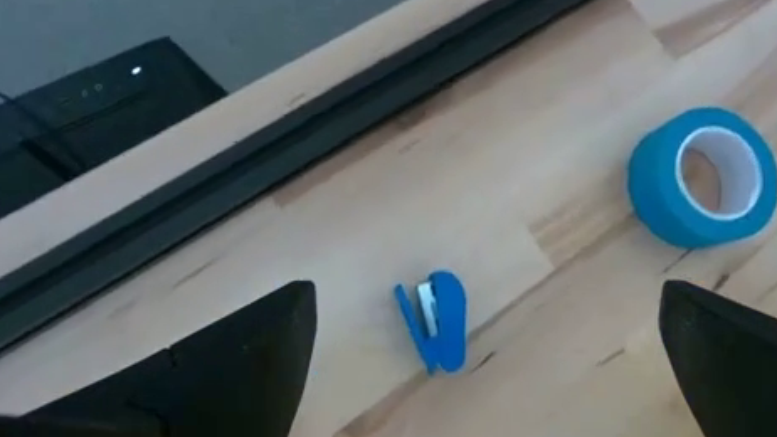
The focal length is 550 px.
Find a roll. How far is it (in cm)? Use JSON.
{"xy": [705, 130], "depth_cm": 24.0}
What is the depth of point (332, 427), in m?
0.211
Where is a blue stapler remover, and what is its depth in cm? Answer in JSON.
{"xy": [433, 315], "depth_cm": 21.2}
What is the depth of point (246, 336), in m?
0.078
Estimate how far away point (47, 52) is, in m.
1.038
